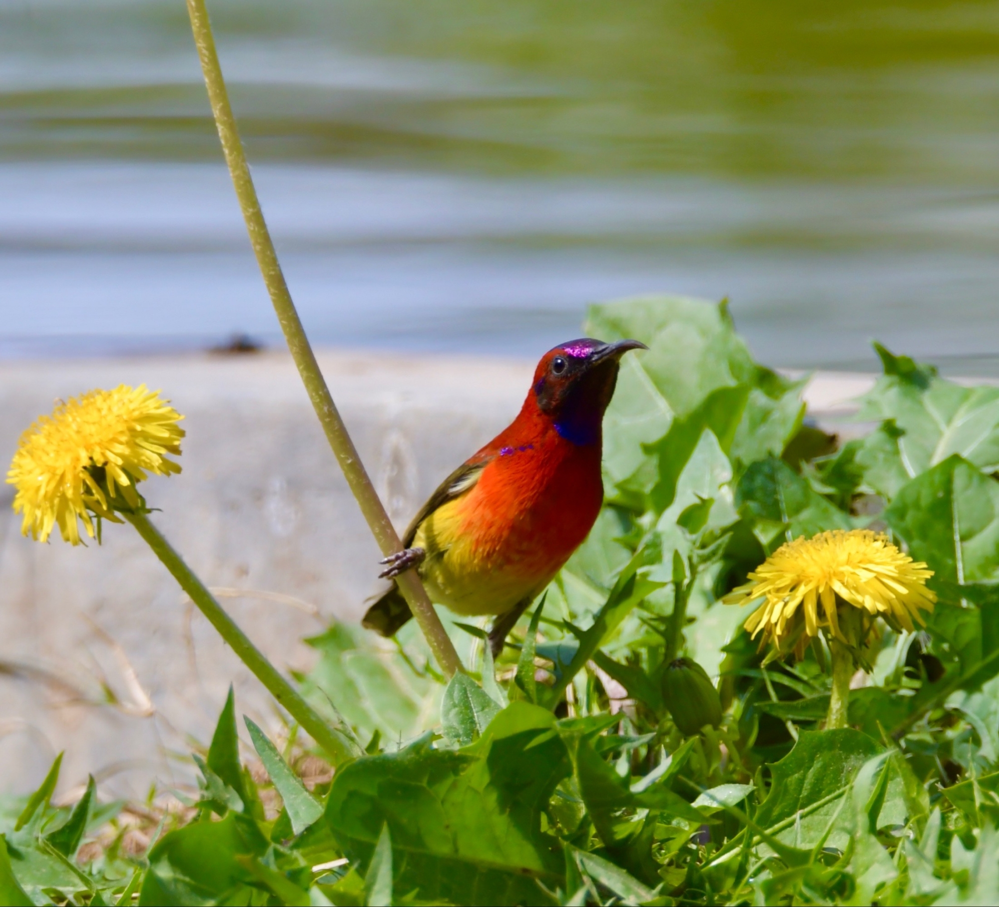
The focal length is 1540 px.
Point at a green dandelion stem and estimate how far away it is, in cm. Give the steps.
Position in the image: (245, 646)
Edges: (123, 512), (344, 760)
Apparent span = sqrt((344 - 123)^2 + (760 - 512)^2) = 332 px
Physical span ≈ 6.9 cm
Depth = focal length * physical span / apparent span = 1540 * 6.9 / 332 = 32.0 cm
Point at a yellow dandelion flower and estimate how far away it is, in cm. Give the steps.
Position in the image: (832, 581)
Edges: (722, 599), (932, 571)
Apparent span = sqrt((932 - 722)^2 + (599 - 571)^2) = 212 px
Physical span ≈ 4.1 cm
Depth = focal length * physical span / apparent span = 1540 * 4.1 / 212 = 29.8 cm
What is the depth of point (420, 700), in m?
0.415
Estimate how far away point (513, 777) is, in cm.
28.2
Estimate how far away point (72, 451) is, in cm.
30.3
